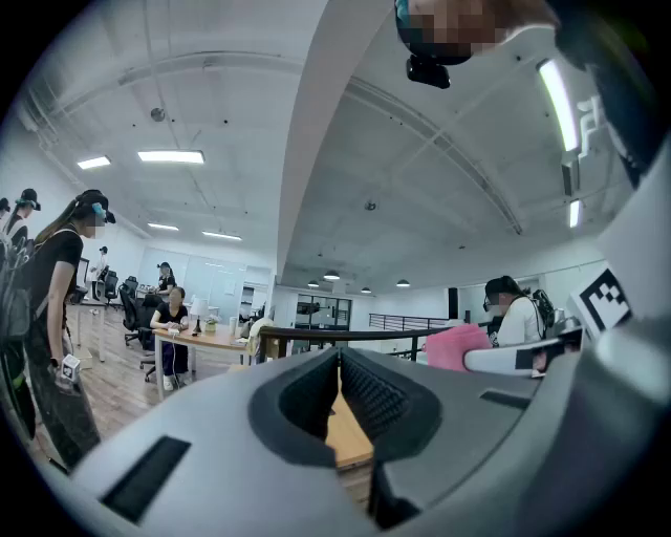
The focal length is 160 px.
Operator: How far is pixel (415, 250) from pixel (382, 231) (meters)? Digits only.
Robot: 1.62
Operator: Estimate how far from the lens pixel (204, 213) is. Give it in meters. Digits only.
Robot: 3.87
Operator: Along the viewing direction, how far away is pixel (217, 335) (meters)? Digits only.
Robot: 1.38
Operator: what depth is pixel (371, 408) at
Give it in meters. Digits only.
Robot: 0.07
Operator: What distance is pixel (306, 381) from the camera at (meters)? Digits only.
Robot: 0.07
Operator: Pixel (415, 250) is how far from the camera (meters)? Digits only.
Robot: 4.87
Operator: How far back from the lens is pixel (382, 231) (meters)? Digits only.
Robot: 4.13
